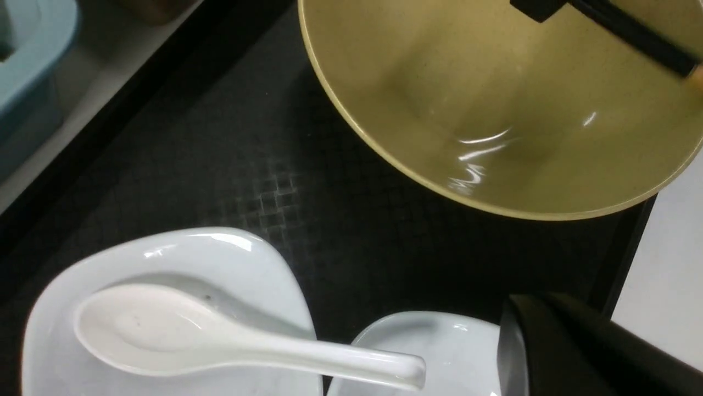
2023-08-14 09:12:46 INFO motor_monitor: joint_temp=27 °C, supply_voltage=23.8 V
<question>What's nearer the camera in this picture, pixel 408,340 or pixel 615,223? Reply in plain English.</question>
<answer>Between pixel 615,223 and pixel 408,340, the nearer to the camera turns out to be pixel 408,340.</answer>
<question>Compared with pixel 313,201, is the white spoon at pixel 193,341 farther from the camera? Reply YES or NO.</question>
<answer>NO</answer>
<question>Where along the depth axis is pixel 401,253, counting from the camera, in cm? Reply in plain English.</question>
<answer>Pixel 401,253 is at a depth of 28.3 cm.</answer>
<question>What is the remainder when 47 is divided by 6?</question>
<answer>The remainder is 5.</answer>
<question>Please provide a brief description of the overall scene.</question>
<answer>A black, textured tray holds several pieces of tableware, including a glossy yellowish bowl, white dishes and a white spoon. Part of a light blue container is visible beyond the tray, and a dark object intrudes at the lower right.</answer>
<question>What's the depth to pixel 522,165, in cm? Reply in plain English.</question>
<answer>Pixel 522,165 lies at roughly 28.6 cm from the camera.</answer>
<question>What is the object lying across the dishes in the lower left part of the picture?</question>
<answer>It is a white spoon with a deep, rounded bowl.</answer>
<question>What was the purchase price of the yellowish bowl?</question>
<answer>The photo cannot show that.</answer>
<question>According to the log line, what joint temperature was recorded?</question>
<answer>The recorded joint temperature was 27 °C.</answer>
